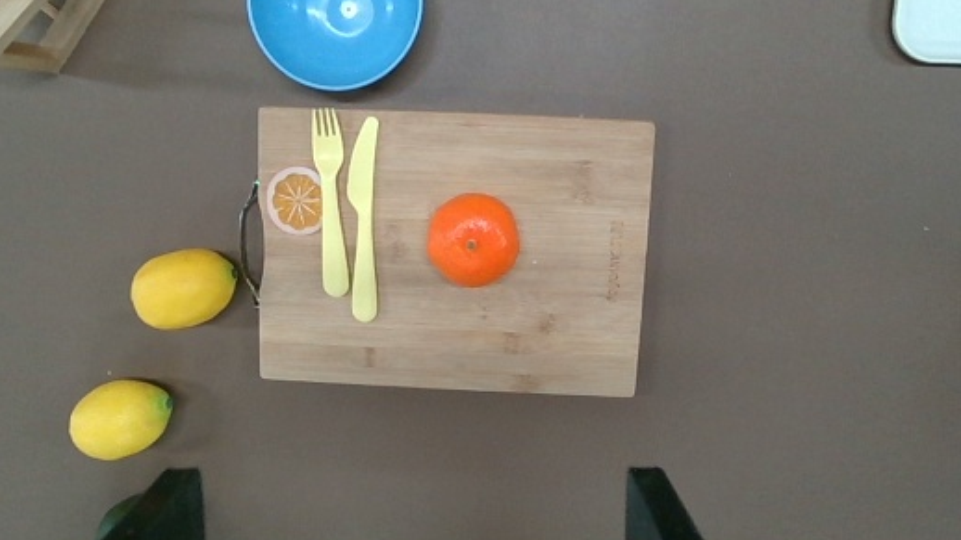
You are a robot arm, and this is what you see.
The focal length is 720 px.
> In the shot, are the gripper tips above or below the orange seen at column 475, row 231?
below
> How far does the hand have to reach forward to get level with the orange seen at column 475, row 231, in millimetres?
about 389 mm
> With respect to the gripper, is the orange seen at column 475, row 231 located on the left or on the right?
right
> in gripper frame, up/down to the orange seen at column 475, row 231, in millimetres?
up by 13 mm
